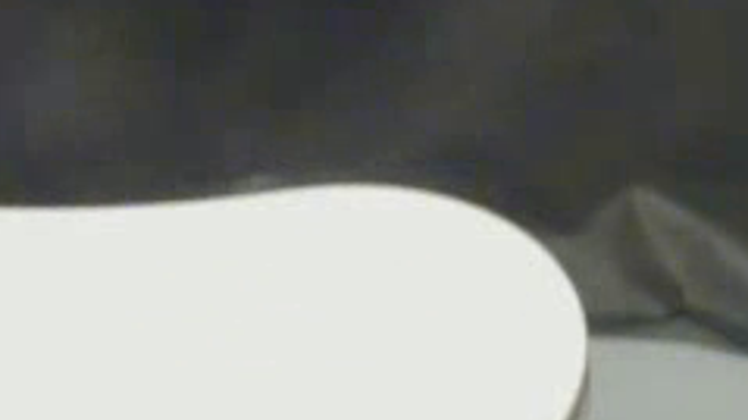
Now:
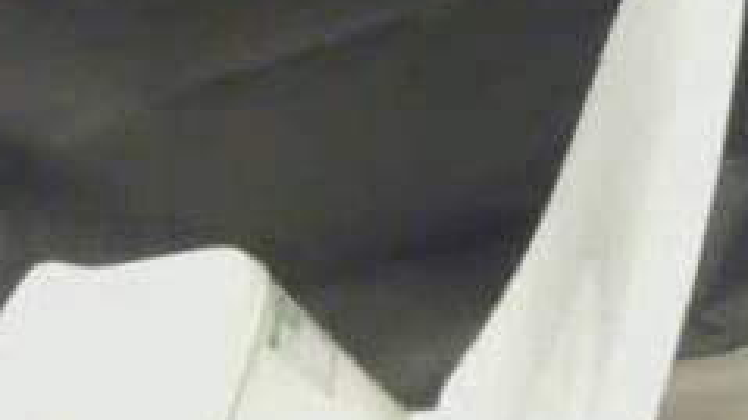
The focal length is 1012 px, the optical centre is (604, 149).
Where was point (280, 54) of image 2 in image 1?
out of view
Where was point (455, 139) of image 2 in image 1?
[17, 105]
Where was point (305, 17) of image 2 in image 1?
out of view
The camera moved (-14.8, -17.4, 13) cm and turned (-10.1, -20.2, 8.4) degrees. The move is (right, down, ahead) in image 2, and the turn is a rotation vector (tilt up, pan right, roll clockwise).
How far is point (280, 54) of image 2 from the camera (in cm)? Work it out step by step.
In image 1: out of view, so can't triangulate
Depth ≈ 99.7 cm
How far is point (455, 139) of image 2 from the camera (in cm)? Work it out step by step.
In image 1: (17, 105)
Lens distortion: too large to triangulate
Depth ≈ 106.9 cm
